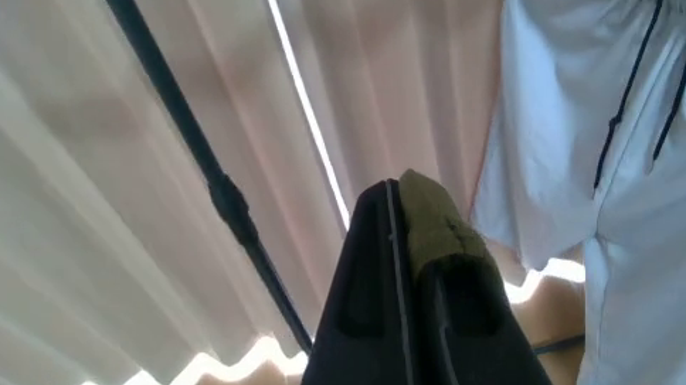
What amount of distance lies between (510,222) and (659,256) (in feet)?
1.577

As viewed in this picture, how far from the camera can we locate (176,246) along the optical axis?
95.3 centimetres

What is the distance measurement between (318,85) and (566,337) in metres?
0.853

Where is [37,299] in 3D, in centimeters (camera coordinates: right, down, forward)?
(-64.4, 22.7, 98.1)

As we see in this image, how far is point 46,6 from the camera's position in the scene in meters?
0.625

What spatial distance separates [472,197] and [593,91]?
0.501 metres

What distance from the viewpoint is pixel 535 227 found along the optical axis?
0.750 m

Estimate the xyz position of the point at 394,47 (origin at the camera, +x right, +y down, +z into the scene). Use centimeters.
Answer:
(8.2, -22.9, 73.3)

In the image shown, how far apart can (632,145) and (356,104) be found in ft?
1.464

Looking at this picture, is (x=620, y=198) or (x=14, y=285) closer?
(x=620, y=198)

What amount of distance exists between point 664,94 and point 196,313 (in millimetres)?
992

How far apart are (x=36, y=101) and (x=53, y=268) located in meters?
0.386

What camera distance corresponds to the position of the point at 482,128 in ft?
2.879

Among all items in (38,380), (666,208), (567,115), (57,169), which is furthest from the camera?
(38,380)

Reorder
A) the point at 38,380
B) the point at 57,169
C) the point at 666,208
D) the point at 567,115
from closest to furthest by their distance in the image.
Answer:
the point at 666,208 → the point at 567,115 → the point at 57,169 → the point at 38,380

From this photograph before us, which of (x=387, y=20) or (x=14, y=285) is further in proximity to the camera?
(x=14, y=285)

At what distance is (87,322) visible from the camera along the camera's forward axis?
1.052 meters

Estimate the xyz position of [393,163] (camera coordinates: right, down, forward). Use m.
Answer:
(0.099, -0.057, 0.906)

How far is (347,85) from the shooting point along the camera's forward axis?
768 millimetres

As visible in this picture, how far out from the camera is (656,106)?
0.418 meters

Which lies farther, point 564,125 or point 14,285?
point 14,285

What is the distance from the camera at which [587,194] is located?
21.99 inches

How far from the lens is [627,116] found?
44.6 centimetres
